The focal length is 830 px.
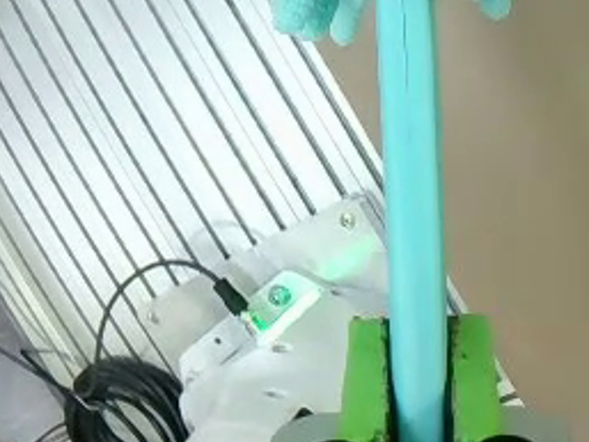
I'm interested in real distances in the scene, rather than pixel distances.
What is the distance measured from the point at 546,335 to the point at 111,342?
449mm

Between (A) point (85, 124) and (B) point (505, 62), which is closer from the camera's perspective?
(B) point (505, 62)

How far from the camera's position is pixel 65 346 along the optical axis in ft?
2.555

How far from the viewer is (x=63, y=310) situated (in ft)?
2.494

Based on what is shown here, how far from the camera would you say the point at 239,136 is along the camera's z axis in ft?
1.998

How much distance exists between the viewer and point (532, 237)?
15.86 inches

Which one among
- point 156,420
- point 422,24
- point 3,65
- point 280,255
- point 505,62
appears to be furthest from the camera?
point 156,420

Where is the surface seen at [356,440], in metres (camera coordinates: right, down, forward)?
(0.008, 0.032, 0.116)

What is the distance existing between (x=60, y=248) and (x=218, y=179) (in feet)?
0.633

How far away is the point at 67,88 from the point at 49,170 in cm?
8.1

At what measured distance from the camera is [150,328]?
710 mm

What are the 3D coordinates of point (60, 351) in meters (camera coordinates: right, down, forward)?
(-0.229, 0.131, 0.784)

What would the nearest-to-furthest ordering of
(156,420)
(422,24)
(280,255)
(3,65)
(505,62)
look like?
(422,24) → (505,62) → (280,255) → (3,65) → (156,420)

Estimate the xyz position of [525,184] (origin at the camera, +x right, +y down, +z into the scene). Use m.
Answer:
(0.114, -0.017, 0.395)

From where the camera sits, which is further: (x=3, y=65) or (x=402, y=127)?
(x=3, y=65)

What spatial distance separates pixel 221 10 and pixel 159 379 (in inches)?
13.14

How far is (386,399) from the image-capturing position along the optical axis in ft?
0.415

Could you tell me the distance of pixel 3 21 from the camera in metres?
0.667

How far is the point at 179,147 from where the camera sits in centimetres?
63.5

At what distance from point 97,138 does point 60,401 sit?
0.953 feet

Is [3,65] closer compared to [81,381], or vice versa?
[3,65]

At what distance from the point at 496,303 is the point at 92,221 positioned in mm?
396

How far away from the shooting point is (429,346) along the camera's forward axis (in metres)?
0.128
